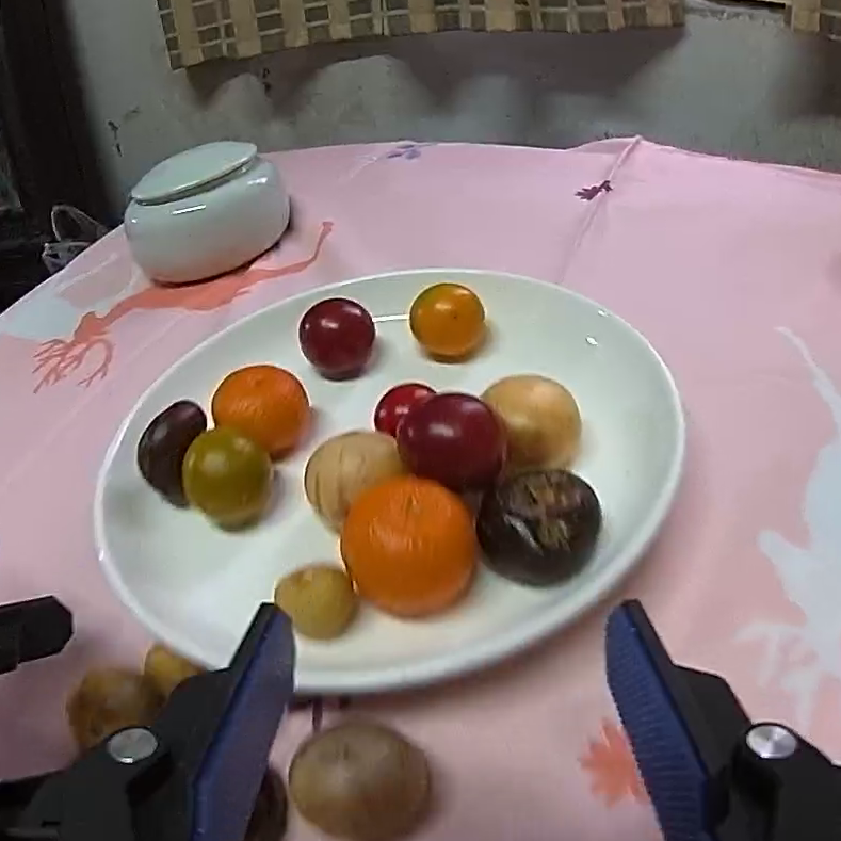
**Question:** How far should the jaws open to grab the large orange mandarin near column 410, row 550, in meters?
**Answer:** 0.045 m

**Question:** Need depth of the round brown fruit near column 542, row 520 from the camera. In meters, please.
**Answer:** 0.220 m

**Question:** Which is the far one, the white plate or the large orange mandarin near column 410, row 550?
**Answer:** the white plate

